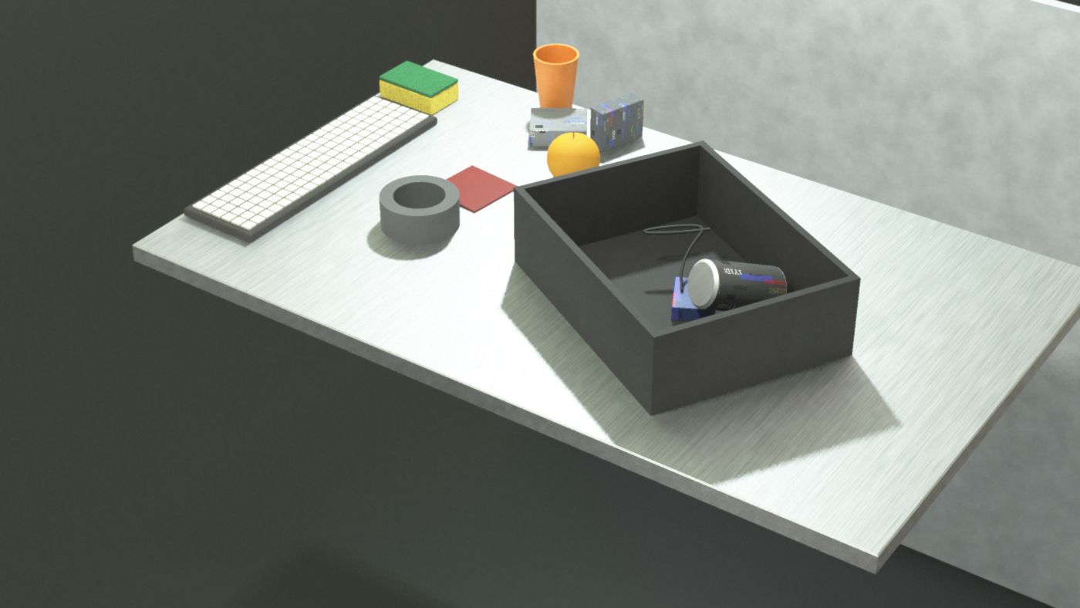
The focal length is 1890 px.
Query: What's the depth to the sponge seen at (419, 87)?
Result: Approximately 3.01 m.
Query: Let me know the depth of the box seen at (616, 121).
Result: Approximately 2.90 m.
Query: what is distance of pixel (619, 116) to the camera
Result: Approximately 2.90 m.
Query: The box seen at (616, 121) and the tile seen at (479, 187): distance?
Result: Approximately 0.25 m.
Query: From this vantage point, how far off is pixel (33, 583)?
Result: Approximately 3.43 m.
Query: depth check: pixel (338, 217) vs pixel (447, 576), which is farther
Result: Pixel (447, 576).
